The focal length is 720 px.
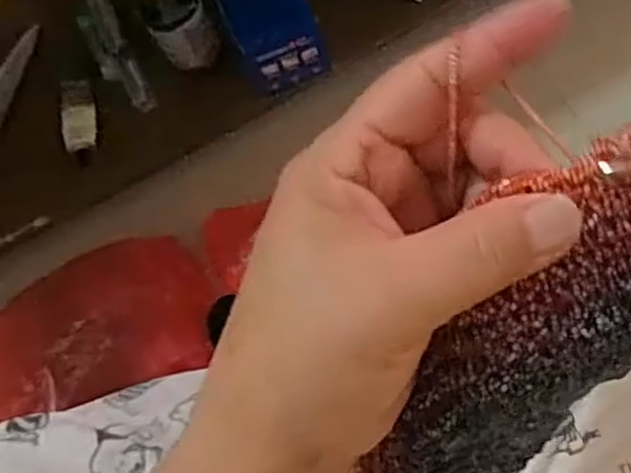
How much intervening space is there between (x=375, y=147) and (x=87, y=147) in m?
0.76

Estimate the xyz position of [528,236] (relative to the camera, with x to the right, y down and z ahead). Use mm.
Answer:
(53, 0, 171)

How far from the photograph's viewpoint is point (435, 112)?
186 mm

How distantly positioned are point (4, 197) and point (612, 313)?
33.77 inches

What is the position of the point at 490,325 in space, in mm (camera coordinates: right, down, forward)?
(47, 24, 190)

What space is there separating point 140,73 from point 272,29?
181 mm

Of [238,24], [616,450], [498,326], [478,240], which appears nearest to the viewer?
[478,240]

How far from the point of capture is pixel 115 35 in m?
0.88

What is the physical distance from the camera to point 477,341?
7.69 inches

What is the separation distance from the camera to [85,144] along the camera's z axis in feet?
2.93

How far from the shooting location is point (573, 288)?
18.8 cm

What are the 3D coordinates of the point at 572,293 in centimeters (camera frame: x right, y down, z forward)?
(6.9, 1.6, 18.7)

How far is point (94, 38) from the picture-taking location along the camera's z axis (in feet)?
2.90

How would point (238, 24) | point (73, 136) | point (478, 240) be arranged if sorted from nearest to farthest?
point (478, 240) → point (238, 24) → point (73, 136)

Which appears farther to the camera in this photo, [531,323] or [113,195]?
[113,195]

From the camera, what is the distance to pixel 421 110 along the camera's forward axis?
186mm

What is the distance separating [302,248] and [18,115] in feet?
2.67

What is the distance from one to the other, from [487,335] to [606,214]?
0.150 feet

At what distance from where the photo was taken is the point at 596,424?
1.369 ft

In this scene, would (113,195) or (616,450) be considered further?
(113,195)

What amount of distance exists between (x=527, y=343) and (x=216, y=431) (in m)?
0.08

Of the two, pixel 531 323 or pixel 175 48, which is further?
pixel 175 48

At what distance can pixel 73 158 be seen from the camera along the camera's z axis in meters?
0.89
